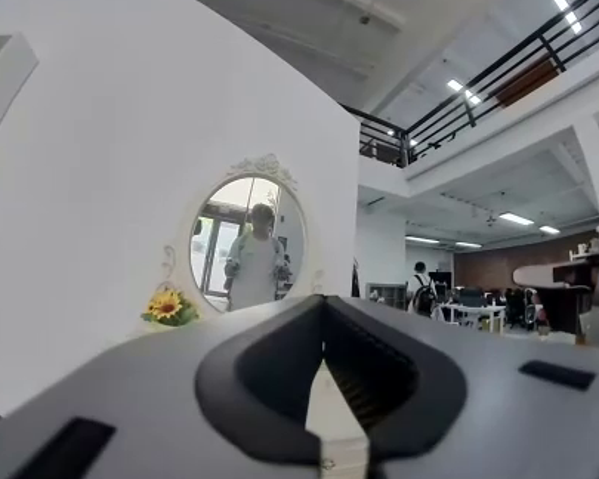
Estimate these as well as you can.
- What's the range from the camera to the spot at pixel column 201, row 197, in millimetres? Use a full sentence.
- The z-distance from the camera to the spot at pixel column 201, row 197 is 840 mm.
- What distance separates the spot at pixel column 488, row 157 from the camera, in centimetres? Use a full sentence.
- The spot at pixel column 488, row 157 has a depth from the camera of 185.2 cm.
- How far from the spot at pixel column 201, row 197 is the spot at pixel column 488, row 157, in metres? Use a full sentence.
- From the spot at pixel column 488, row 157 to the spot at pixel column 201, row 197 it is 2.756 m.
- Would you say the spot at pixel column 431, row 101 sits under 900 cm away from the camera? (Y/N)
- Y
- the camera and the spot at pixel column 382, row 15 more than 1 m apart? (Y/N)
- Y
